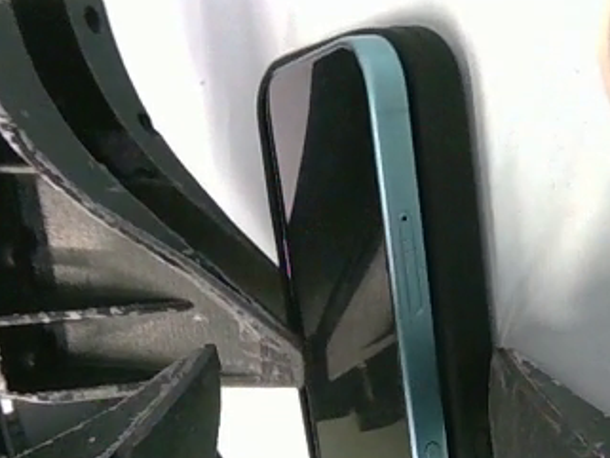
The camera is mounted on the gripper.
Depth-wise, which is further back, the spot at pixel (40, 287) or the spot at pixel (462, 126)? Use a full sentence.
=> Of the spot at pixel (40, 287) and the spot at pixel (462, 126), the one with the larger depth is the spot at pixel (40, 287).
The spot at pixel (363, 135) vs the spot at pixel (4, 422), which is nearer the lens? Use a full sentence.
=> Of the spot at pixel (363, 135) and the spot at pixel (4, 422), the shallower in depth is the spot at pixel (363, 135).
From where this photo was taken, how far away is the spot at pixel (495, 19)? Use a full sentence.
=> The distance between the lens and the spot at pixel (495, 19) is 13.6 centimeters.
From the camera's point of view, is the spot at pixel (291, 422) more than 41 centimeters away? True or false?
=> False
